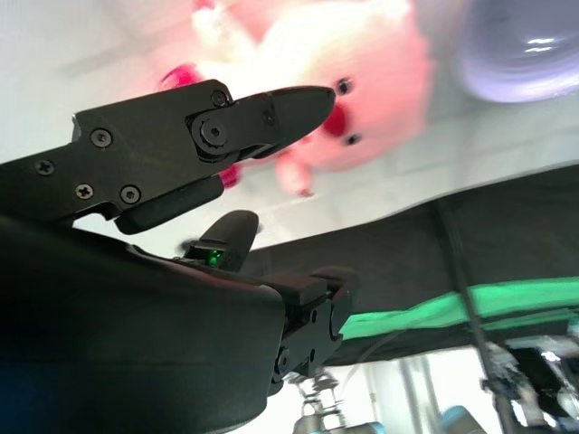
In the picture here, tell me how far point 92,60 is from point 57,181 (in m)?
0.254

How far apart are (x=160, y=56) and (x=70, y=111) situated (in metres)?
0.101

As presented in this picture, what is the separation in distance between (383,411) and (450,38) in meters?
1.412

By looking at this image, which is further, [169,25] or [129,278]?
[169,25]

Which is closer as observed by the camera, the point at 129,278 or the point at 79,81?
the point at 129,278

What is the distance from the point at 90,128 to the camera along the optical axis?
0.067 metres

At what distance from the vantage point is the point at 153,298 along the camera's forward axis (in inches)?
2.42

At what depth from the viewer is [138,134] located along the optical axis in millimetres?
72

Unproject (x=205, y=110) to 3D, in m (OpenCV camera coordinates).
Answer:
(-0.020, -0.026, 0.084)

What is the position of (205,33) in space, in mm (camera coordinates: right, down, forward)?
(-63, -135, 258)

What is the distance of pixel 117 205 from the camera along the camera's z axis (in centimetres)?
7.0

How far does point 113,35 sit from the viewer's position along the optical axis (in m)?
0.250

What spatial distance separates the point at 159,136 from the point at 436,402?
1467 millimetres

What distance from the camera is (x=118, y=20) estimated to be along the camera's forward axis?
0.242m

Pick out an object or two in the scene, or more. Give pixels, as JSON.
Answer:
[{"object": "doll", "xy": [344, 73]}, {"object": "plate", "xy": [525, 50]}]

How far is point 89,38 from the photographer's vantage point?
0.818 ft

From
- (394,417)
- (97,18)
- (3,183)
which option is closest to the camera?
(3,183)

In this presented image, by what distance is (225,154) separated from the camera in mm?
85
